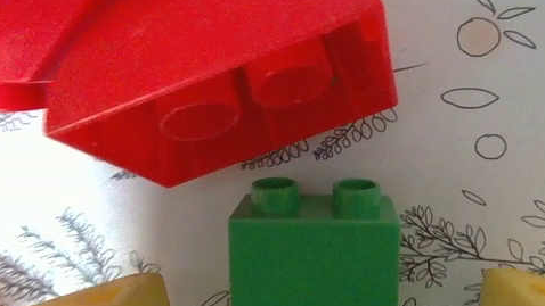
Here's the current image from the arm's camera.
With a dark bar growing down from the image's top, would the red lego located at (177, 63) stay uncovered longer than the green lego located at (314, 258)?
no

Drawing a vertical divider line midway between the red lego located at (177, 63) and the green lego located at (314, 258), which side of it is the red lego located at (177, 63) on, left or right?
left

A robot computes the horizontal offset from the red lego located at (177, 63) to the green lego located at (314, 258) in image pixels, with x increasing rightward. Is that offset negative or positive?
positive

